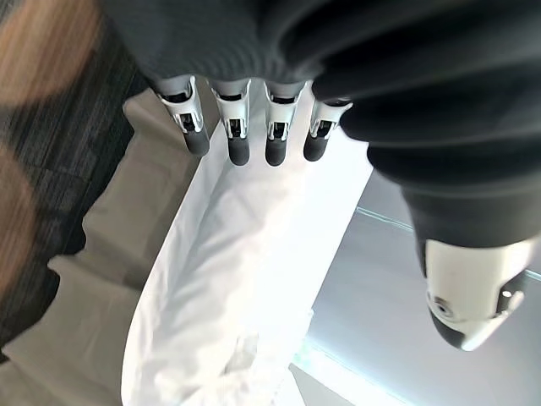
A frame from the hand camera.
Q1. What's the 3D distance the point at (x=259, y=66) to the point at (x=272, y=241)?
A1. 35.3 centimetres

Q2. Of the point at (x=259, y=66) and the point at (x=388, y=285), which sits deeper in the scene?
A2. The point at (x=388, y=285)

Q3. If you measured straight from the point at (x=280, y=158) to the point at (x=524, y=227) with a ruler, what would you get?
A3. 12.4 centimetres

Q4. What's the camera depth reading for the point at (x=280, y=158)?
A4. 17.1 centimetres

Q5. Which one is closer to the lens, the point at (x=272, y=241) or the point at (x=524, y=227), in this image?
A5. The point at (x=524, y=227)

